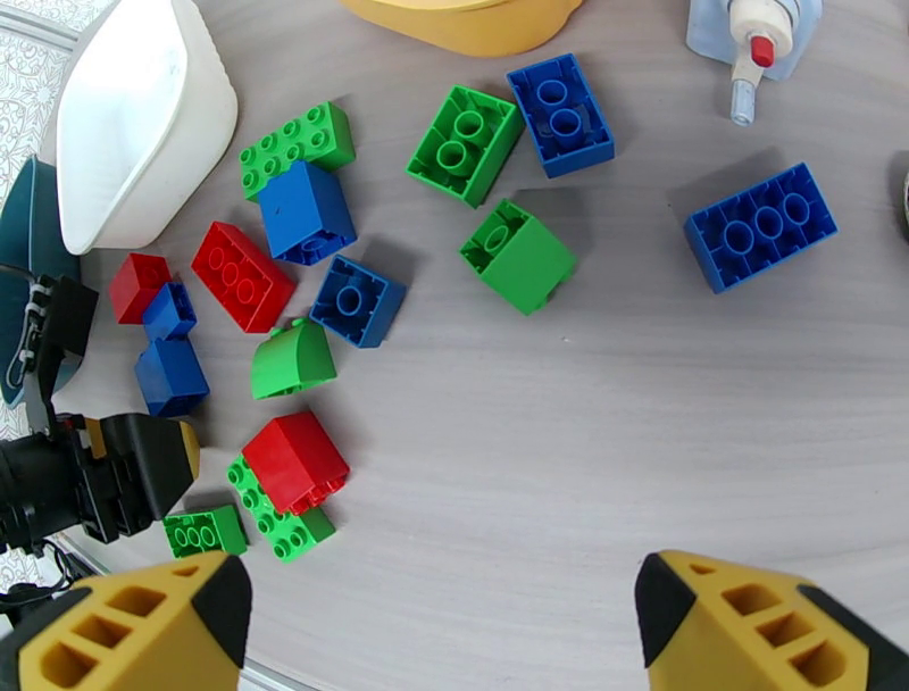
The white bottle sits, compared with the yellow tray seen at <472, 27>, to the right in the photo.
toward the white bottle, the camera-relative depth direction for the yellow tray seen at <472, 27>: closer
versus the red block seen at <241, 276>, the white bottle in camera depth: closer
Left/right direction to push the white bottle to the red block seen at <241, 276>: left.
For the yellow tray seen at <472, 27> versus the red block seen at <241, 276> in the camera frame, the vertical direction is up.
The answer for where the red block seen at <241, 276> is vertically in the image relative to the white bottle is down.
